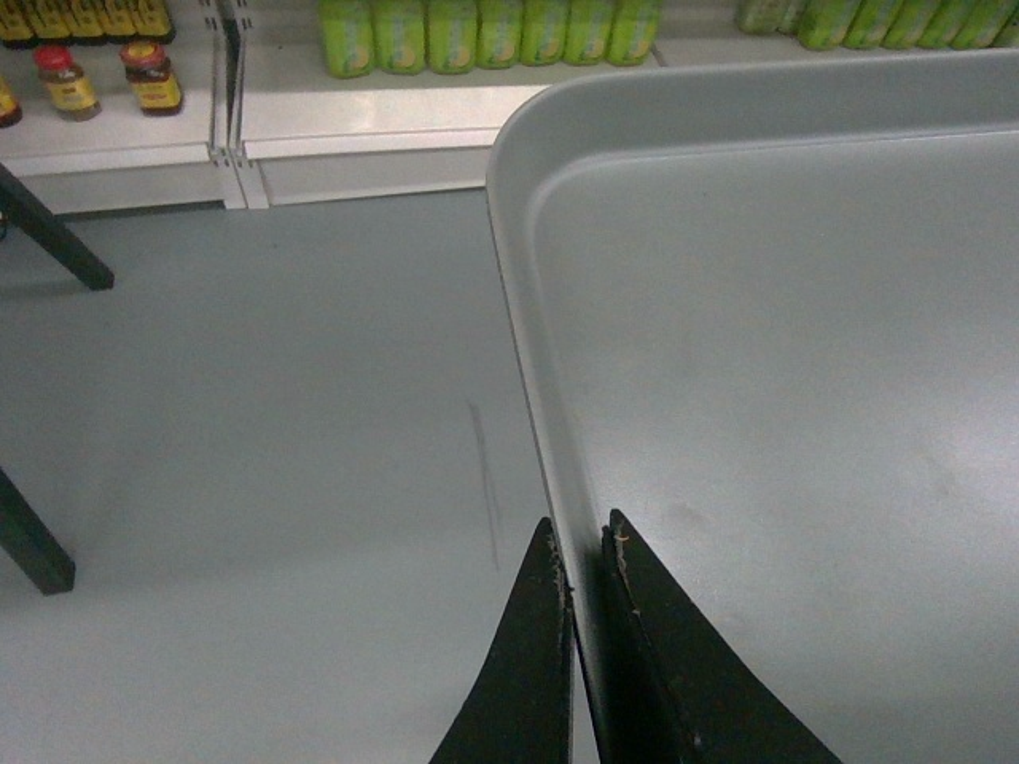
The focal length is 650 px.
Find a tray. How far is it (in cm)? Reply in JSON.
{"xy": [758, 261], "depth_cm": 13.3}
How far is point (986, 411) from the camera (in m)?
0.117
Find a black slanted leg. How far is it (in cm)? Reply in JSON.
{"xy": [26, 540], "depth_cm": 80.6}
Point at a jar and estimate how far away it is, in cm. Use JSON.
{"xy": [147, 64], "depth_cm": 109.3}
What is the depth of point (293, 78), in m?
1.274
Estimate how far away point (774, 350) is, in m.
0.121
